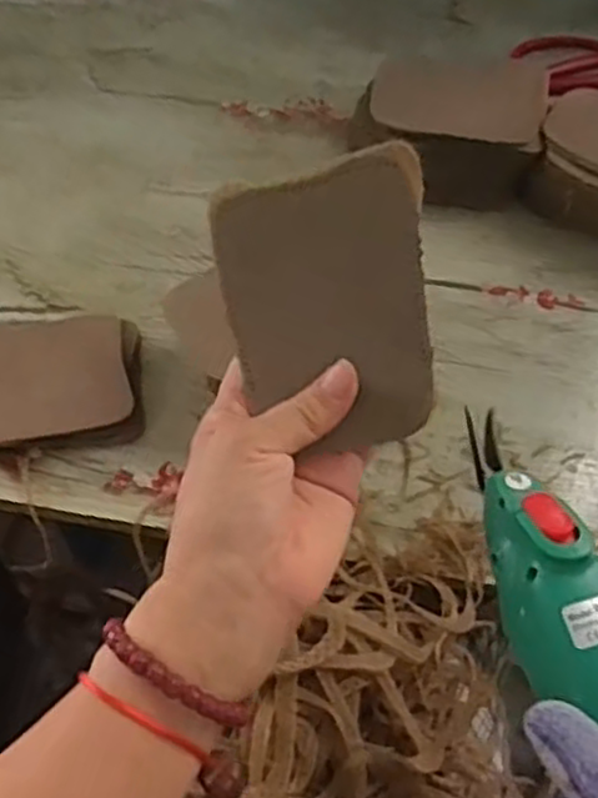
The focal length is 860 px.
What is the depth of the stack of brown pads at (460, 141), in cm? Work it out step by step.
Opposite edges: (349, 133), (540, 133)
Physical size ≈ 14.2 cm
Size in pixels = 540 - 349 = 191 px
Distance = focal length × physical size / size in pixels = 860 × 14.2 / 191 = 63.9 cm
